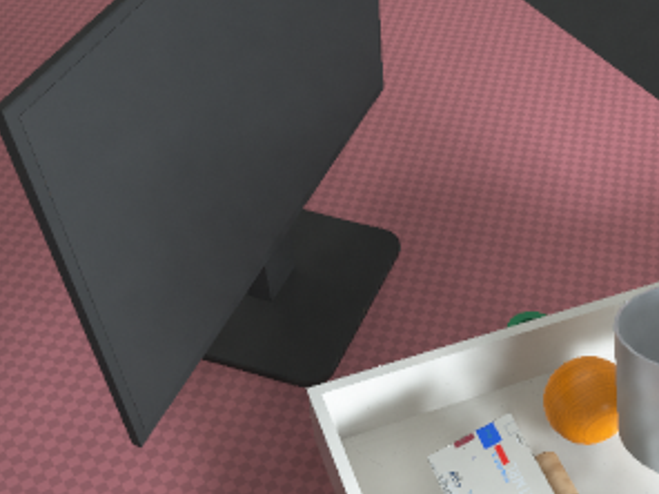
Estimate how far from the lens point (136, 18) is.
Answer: ~647 millimetres
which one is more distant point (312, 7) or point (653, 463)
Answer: Point (312, 7)
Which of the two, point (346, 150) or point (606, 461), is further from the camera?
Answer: Point (346, 150)
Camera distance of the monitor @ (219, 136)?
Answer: ~777 millimetres
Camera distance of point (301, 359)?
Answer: ~911 millimetres
